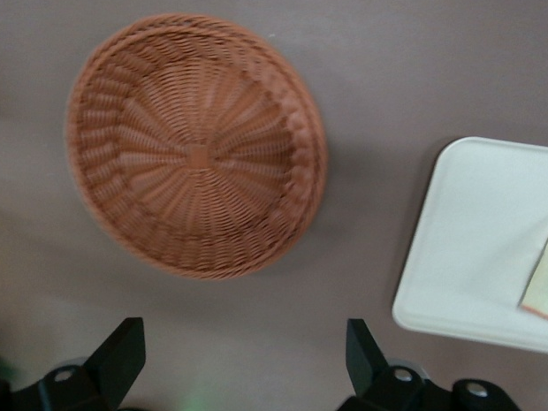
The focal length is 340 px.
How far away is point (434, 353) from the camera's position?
491mm

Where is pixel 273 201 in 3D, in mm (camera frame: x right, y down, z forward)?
(-1, -4, 422)

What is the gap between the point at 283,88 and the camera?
14.05 inches

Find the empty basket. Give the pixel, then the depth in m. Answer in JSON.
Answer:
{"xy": [196, 146], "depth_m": 0.412}

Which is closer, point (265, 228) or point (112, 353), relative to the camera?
point (112, 353)

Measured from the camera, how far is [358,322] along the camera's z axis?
139 millimetres

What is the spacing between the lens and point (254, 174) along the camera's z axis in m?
0.42

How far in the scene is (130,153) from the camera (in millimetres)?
426

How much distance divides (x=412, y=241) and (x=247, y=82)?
0.922ft

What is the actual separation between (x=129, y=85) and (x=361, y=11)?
266 millimetres

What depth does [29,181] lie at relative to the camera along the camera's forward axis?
46.7cm

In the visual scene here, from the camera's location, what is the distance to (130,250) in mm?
425

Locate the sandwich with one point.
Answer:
(541, 282)

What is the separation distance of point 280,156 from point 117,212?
217mm

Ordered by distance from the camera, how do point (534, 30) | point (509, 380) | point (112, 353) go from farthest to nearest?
point (509, 380), point (534, 30), point (112, 353)

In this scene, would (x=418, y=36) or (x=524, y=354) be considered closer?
(x=418, y=36)

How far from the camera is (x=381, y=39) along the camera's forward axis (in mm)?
364

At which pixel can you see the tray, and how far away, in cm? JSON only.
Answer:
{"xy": [475, 235], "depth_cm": 42.4}

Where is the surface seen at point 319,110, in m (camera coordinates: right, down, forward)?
(0.052, -0.109, 0.395)

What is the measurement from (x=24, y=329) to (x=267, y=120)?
534mm
